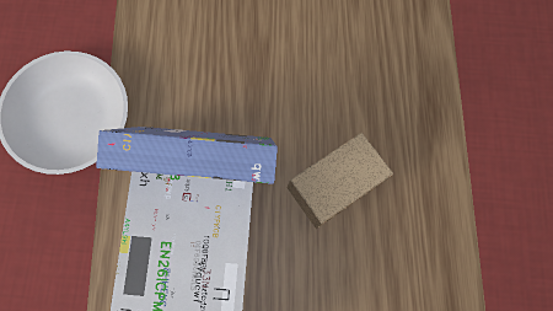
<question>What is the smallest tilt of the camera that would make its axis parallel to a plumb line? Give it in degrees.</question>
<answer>~16°</answer>
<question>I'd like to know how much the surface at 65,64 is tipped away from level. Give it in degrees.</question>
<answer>~48°</answer>
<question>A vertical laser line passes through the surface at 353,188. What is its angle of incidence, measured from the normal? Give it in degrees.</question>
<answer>~0°</answer>
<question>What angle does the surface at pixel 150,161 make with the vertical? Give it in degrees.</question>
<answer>~70°</answer>
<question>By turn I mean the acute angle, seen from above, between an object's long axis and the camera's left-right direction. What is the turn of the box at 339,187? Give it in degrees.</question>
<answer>~35°</answer>
